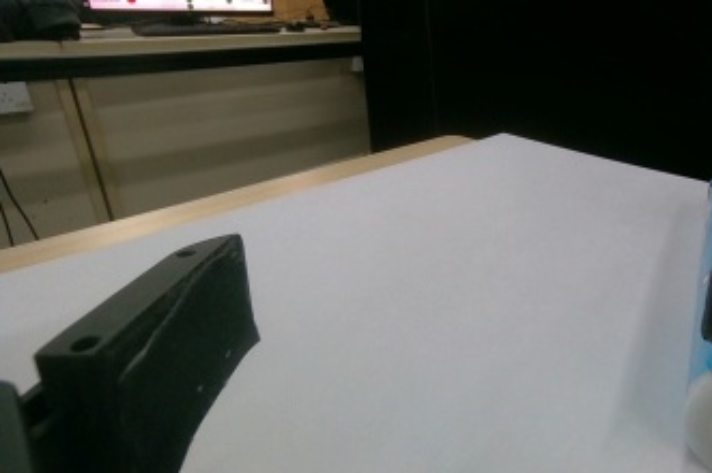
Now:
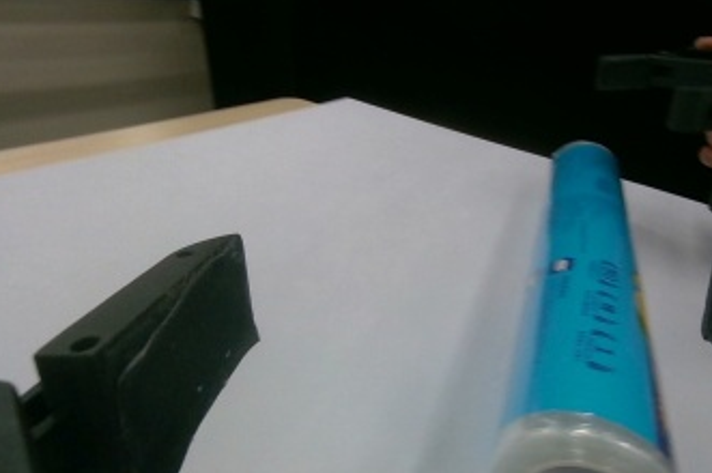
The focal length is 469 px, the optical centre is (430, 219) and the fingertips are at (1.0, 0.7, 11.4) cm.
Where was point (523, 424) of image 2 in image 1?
[710, 374]
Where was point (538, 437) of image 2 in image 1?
out of view
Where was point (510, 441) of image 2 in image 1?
[699, 389]
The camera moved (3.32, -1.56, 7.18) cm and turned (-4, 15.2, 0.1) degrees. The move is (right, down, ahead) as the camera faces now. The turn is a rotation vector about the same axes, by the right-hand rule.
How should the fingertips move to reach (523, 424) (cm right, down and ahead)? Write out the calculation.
Match in image 1: (710, 374)
Lens distortion: small
Without the rotation = (710, 374) rotated by (4, -15.2, -0.1) degrees = (558, 324)
Parallax in y = 324 - 424 = -100 px
Pixels from centre = 324 - 219 = 105 px
Depth = (focal length · move down - pixels from centre · move ahead) / parallax = (469 · (-1.56) - 105 · 7.18) / (-100) = (-731.64 - 753.9) / (-100) = -1485.54 / (-100) = 14.9 cm
Right of the camera = (x - centre x) · depth / focal length = (523 - 430) · 14.9 / 469 = 3.0 cm
Down from the camera = (y - centre y) · depth / focal length = (424 - 219) · 14.9 / 469 = 6.5 cm
Offset = (right, down, depth) - fingertips = (3.0, 6.5, 14.9) - (1.0, 0.7, 11.4) = (2.0, 5.8, 3.5) cm
Between the fingers? no
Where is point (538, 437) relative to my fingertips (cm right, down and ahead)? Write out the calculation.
Match in image 1: out of view, so can't triangulate
Depth ≈ 14.3 cm
Right of the camera = (x - centre x) · depth / focal length = (538 - 430) · 14.3 / 469 = 3.3 cm
Down from the camera = (y - centre y) · depth / focal length = (437 - 219) · 14.3 / 469 = 6.6 cm
Offset = (right, down, depth) - fingertips = (3.3, 6.6, 14.3) - (1.0, 0.7, 11.4) = (2.3, 5.9, 2.9) cm
Between the fingers? no
